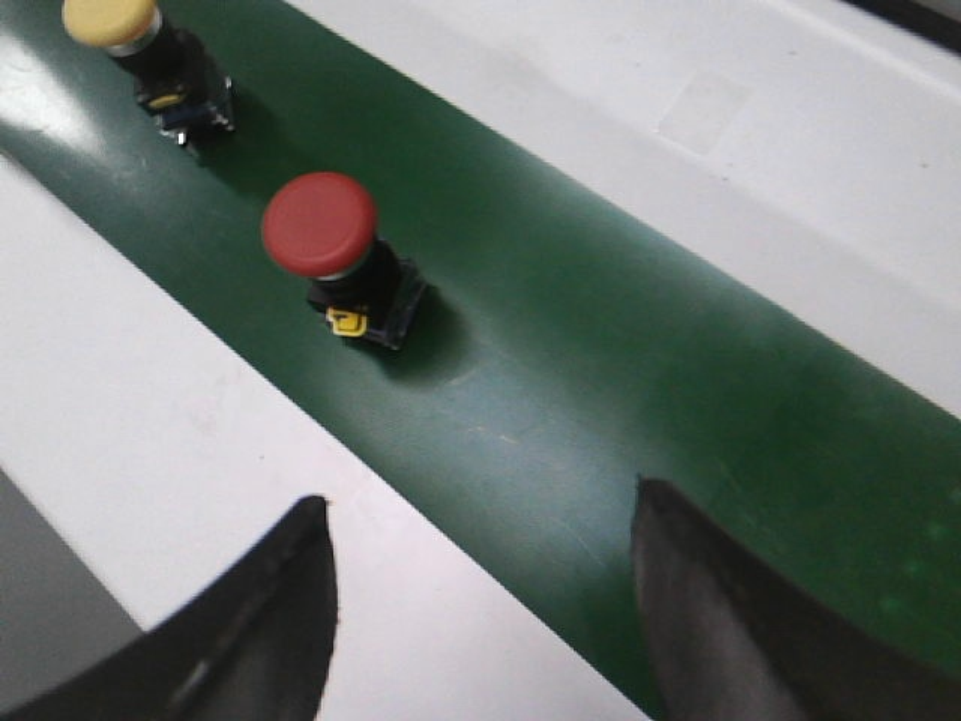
Operator: Rotating the image by a half turn, which half holds the red button seen at (322,217), right or left?
Robot: Right
Operator: Rotating the image by a half turn, which half holds the yellow button seen at (101,23), right or left?
Robot: Right
Operator: Which has less clearance from the photo's top edge, the red button seen at (322,217) or the yellow button seen at (101,23)?
Robot: The yellow button
Operator: After mirroring the image left-to-right, is the red button seen at (322,217) on the right or left side?
Robot: Right
Operator: If someone accidentally deleted half the image and the yellow button seen at (101,23) survived, which half went, left or right?
Robot: Right
